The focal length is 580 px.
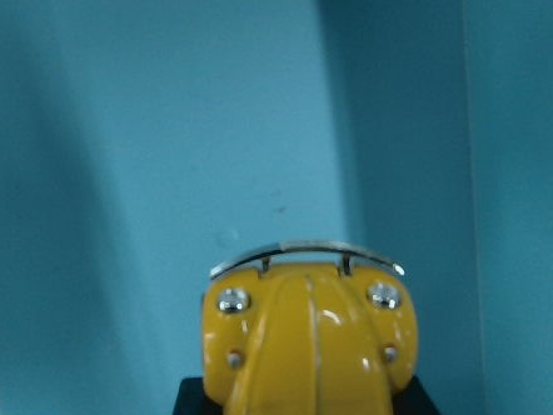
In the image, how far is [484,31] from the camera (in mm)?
221

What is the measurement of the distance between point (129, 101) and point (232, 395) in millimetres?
129

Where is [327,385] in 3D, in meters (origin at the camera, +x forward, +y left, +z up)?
(0.122, -0.011, -0.037)

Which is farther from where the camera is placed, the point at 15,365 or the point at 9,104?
the point at 15,365

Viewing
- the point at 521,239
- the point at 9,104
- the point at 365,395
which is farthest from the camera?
the point at 521,239

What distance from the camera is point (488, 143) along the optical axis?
0.237 metres

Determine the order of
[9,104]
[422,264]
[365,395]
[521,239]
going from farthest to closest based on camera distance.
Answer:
1. [422,264]
2. [521,239]
3. [9,104]
4. [365,395]

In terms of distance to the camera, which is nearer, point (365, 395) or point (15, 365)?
point (365, 395)

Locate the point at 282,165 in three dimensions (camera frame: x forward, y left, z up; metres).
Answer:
(0.232, -0.002, 0.017)

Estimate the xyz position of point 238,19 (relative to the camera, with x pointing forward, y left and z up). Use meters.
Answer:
(0.213, 0.014, 0.070)

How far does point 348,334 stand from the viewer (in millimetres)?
124

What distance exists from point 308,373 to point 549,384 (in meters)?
0.166

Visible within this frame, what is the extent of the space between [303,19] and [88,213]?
11.2 cm

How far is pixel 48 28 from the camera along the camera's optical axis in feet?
0.664

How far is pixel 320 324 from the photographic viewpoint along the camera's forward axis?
12.4cm

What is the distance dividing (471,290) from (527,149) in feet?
0.255

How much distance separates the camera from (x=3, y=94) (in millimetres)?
207

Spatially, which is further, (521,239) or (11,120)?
(521,239)

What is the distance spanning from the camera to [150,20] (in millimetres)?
208

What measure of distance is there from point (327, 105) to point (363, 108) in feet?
0.049

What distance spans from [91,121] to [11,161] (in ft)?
0.111

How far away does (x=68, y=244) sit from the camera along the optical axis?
8.96 inches

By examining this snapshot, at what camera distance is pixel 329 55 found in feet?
0.730
